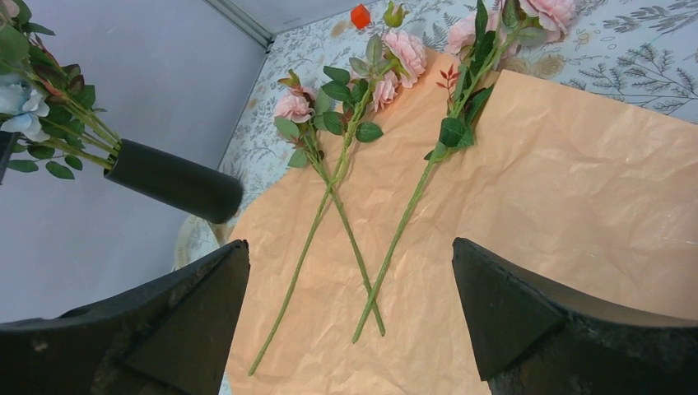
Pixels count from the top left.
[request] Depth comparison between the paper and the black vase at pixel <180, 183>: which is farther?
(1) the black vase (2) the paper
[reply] (1)
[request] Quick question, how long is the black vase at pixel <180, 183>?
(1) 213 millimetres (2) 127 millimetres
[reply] (1)
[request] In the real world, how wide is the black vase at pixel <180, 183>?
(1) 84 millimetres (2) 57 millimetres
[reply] (1)
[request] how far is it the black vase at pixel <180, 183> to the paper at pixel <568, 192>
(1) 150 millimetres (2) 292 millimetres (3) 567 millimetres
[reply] (3)
